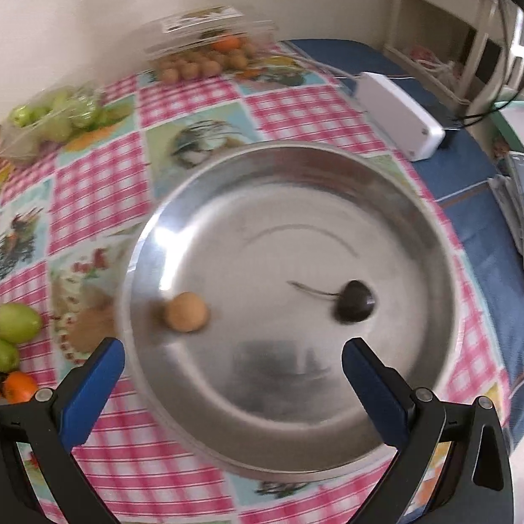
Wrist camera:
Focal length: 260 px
Between the small tan round fruit at pixel (186, 313) and the white adapter at pixel (414, 130), which is nearer the lens?
The small tan round fruit.
The steel bowl at pixel (254, 389) is how far from the camera, in millimeters?
156 mm.
Measure how far the steel bowl at pixel (254, 389) and the white adapter at pixel (414, 130) are from each other. I need it in millimeters.
273 mm.
How wide does the small tan round fruit at pixel (186, 313) measure, in millimeters?
28 mm.
